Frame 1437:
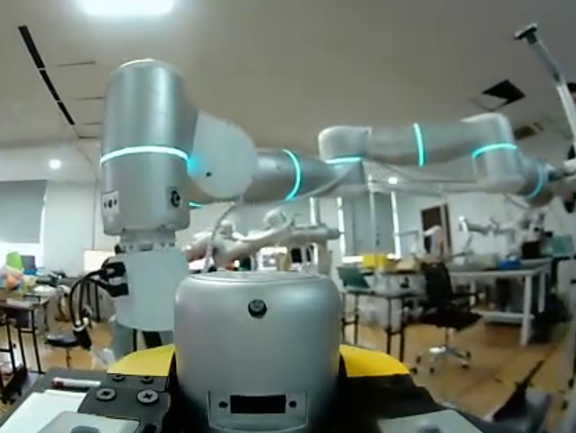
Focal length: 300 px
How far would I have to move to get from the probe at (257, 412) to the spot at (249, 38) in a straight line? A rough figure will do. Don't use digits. Two hundred forty-one centimetres
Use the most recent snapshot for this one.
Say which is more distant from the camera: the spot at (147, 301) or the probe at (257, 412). The spot at (147, 301)
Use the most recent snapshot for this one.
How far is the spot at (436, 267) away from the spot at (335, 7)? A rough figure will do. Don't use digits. Two hundred thirty-eight centimetres
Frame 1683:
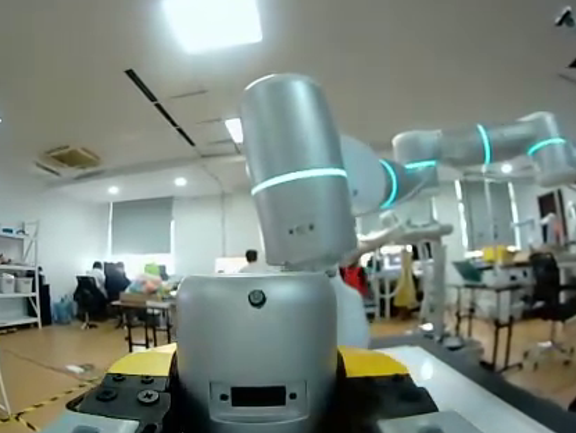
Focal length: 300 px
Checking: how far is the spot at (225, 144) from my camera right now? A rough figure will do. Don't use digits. Three hundred eighty-one centimetres
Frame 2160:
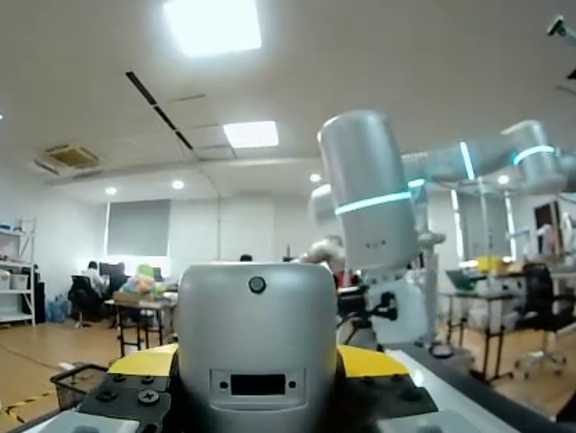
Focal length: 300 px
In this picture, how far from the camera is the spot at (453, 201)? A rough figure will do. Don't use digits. Four hundred ninety-four centimetres
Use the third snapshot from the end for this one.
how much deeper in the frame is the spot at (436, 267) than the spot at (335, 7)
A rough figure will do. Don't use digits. Eighty-four centimetres
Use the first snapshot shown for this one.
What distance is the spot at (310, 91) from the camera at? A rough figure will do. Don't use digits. Two hundred eighty-two centimetres
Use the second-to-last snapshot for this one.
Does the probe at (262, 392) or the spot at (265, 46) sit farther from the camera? The spot at (265, 46)
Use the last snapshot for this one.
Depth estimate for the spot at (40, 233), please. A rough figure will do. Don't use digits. Three hundred seventy-six centimetres
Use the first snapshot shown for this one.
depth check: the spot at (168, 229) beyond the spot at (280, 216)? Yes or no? No
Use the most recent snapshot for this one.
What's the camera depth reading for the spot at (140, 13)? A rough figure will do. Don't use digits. One hundred forty-seven centimetres
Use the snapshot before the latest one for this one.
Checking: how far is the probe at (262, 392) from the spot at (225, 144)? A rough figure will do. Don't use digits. Three hundred ninety-six centimetres
